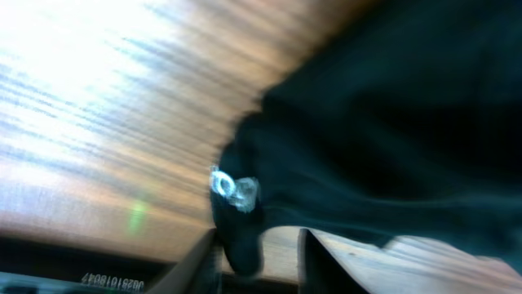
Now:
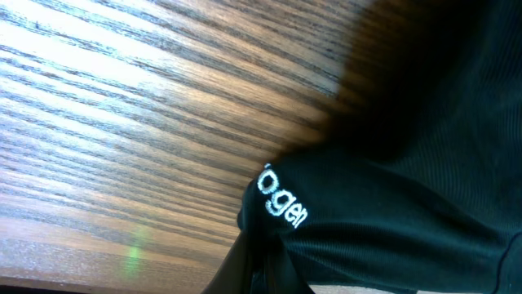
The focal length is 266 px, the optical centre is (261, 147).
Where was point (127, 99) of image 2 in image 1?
[173, 59]
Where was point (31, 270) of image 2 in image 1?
[46, 219]
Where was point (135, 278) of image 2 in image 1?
[142, 234]
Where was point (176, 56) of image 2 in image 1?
[225, 24]
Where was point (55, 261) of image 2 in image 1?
[70, 211]
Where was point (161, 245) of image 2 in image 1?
[174, 202]
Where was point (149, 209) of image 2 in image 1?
[170, 166]
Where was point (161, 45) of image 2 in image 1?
[213, 13]
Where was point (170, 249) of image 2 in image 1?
[181, 206]
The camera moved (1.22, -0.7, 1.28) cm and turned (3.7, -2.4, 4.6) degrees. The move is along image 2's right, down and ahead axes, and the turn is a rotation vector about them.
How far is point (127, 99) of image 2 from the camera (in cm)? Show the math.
Same point in image 1: (173, 59)
Lens distortion: small
With the camera's turn undone = (173, 59) rotated by (-3.7, 2.4, -4.6) degrees = (181, 85)
Parallax in x = 181 - 127 = 54 px
Pixels from centre = 181 - 261 = -80 px
Depth = (focal length · move right - pixels from centre · move ahead) / parallax = (266 · 1.22 - (-80) · 1.28) / 54 = (324.52 - (-102.4)) / 54 = 426.92 / 54 = 7.9 cm
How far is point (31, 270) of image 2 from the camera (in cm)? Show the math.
Same point in image 1: (46, 219)
Lens distortion: small
With the camera's turn undone = (46, 219) rotated by (-3.7, 2.4, -4.6) degrees = (66, 252)
Parallax in x = 66 - 31 = 35 px
Pixels from centre = 66 - 261 = -195 px
Depth = (focal length · move right - pixels from centre · move ahead) / parallax = (266 · 1.22 - (-195) · 1.28) / 35 = (324.52 - (-249.6)) / 35 = 574.12 / 35 = 16.4 cm
